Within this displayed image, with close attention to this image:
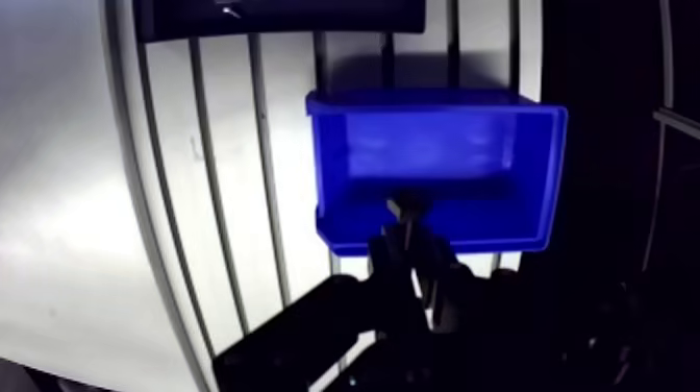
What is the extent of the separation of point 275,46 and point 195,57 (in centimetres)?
6.8

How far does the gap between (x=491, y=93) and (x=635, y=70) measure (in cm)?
134.8

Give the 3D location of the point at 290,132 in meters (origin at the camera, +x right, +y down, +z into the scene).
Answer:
(-0.035, -0.053, 0.310)

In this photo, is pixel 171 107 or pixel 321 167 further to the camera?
pixel 171 107

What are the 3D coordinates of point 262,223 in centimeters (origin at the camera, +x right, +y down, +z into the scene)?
(-6.3, 2.1, 34.6)

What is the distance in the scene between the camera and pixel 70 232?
35.7cm

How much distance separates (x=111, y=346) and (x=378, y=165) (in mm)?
394

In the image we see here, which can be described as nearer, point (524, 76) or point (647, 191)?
point (524, 76)

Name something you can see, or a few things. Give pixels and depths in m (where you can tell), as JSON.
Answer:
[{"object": "tray", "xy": [283, 14]}, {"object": "blue bin", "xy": [438, 156], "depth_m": 0.311}]

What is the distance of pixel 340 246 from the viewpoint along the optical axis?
268 millimetres

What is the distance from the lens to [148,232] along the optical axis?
355mm

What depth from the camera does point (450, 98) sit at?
9.51 inches

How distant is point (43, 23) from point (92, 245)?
23.0 cm

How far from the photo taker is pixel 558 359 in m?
0.091

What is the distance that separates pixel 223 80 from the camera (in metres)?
0.296

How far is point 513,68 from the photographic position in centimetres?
28.7

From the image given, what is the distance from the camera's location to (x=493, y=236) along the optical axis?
0.264 metres

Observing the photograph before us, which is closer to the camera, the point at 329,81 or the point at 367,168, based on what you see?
the point at 329,81
